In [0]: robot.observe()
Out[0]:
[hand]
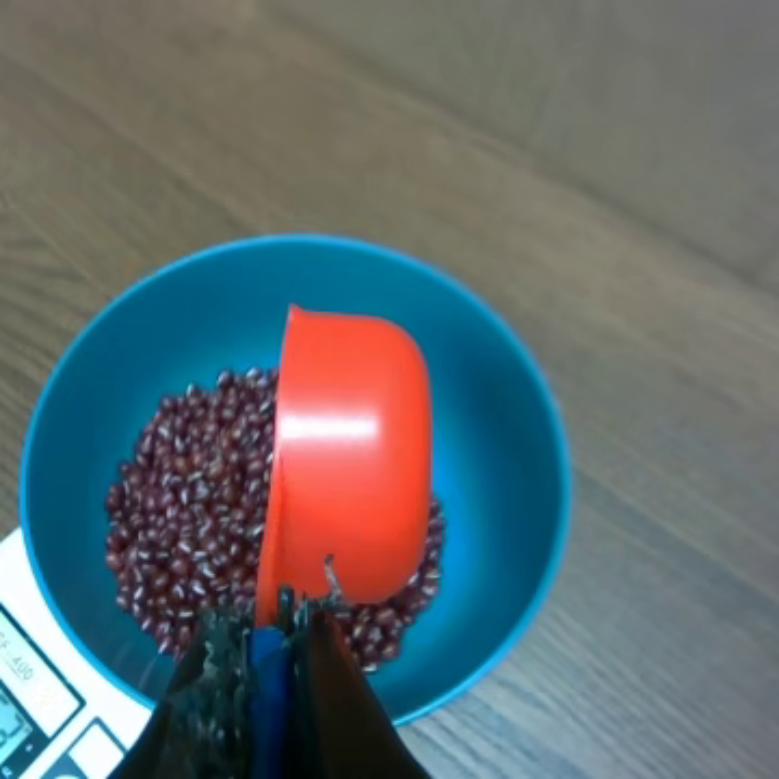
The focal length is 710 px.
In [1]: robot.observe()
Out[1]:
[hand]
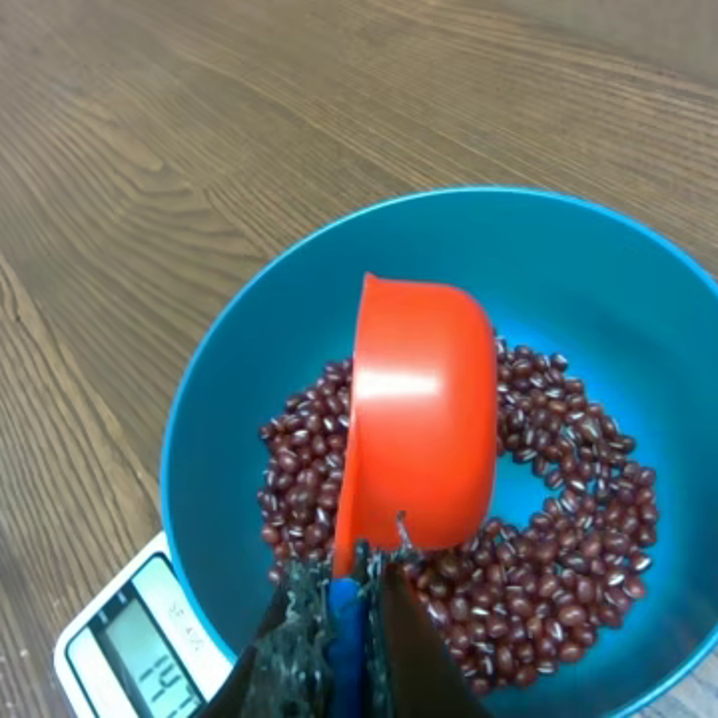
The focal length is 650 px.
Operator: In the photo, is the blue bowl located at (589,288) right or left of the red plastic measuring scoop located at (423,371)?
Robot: right
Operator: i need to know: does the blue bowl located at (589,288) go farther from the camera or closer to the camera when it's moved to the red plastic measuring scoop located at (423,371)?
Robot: closer
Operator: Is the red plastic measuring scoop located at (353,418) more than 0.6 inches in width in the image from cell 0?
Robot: yes
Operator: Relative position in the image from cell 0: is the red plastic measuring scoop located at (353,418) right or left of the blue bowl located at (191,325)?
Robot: right
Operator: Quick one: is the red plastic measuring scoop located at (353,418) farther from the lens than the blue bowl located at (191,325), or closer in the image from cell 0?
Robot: closer
